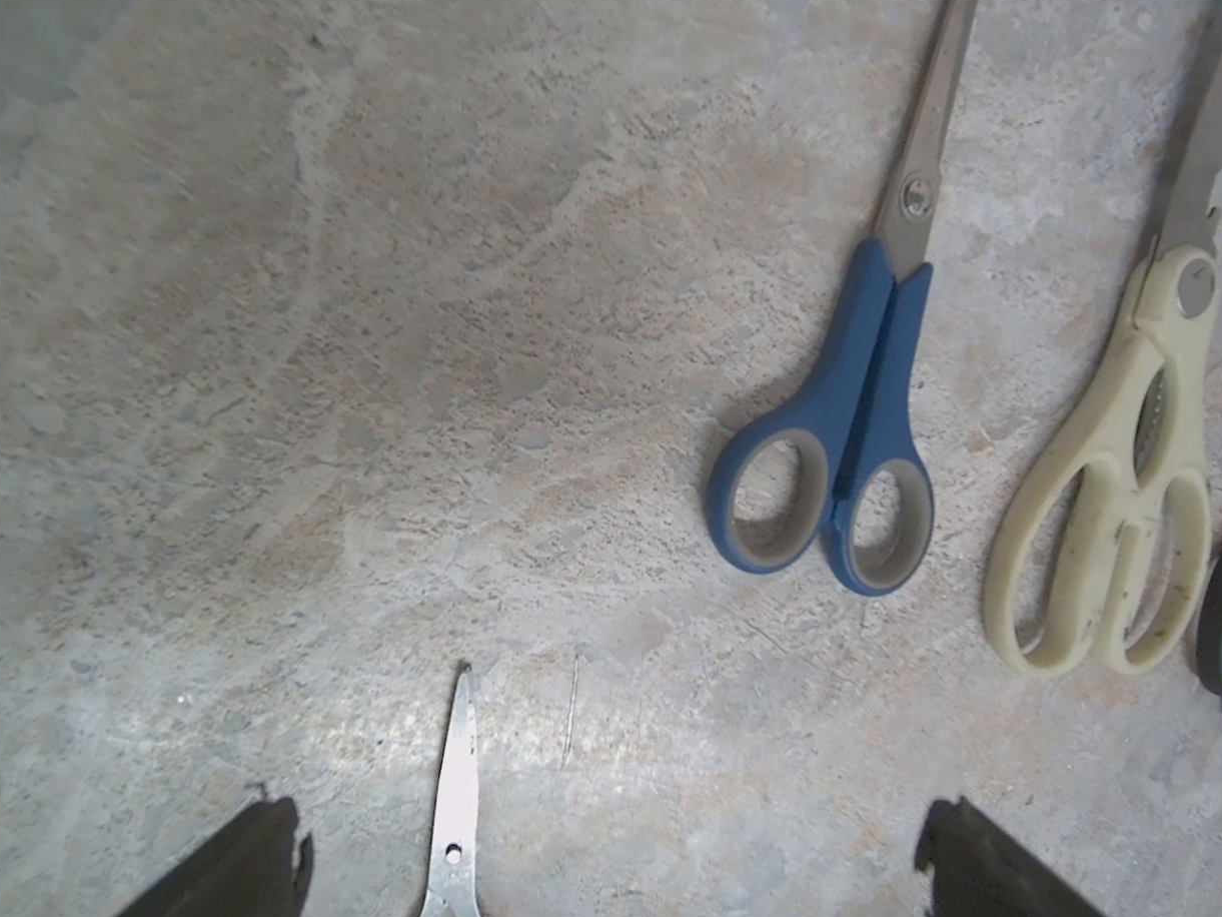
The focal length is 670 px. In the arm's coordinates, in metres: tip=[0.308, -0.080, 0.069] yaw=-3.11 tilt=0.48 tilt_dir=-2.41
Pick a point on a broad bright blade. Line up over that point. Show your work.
Broad bright blade: at (1218, 119)
Where the gripper would land: (519, 645)
Offset right in the image ~ 0.196 m
Offset up in the image ~ 0.118 m
Image right, in the arm's axes = (cos(yaw), sin(yaw)) = (cos(-3.11), sin(-3.11)) = (-1.000, -0.032)
Image up, in the arm's axes = (-sin(yaw), cos(yaw)) = (0.032, -1.000)
Move = offset right * image right + offset up * image up = 0.196 * (-1.000, -0.032) + 0.118 * (0.032, -1.000) = (-0.192, -0.124) m
New position = tip + move = (0.308, -0.080) + (-0.192, -0.124) = (0.116, -0.204) m
Distance to move = sqrt((-0.192)**2 + (-0.124)**2) = 0.229 m
Lined up before the move (within 0.02 m)? 0.229 >= 0.02, so no
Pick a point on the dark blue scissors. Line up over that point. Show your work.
Dark blue scissors: at (845, 414)
Where the gripper would land: (519, 645)
Offset right in the image ~ 0.075 m
Offset up in the image ~ 0.046 m
Image right, in the arm's axes = (cos(yaw), sin(yaw)) = (cos(-3.11), sin(-3.11)) = (-1.000, -0.032)
Image up, in the arm's axes = (-sin(yaw), cos(yaw)) = (0.032, -1.000)
Move = offset right * image right + offset up * image up = 0.075 * (-1.000, -0.032) + 0.046 * (0.032, -1.000) = (-0.074, -0.048) m
New position = tip + move = (0.308, -0.080) + (-0.074, -0.048) = (0.234, -0.128) m
Distance to move = sqrt((-0.074)**2 + (-0.048)**2) = 0.088 m
Lined up before the move (within 0.02 m)? 0.088 >= 0.02, so no
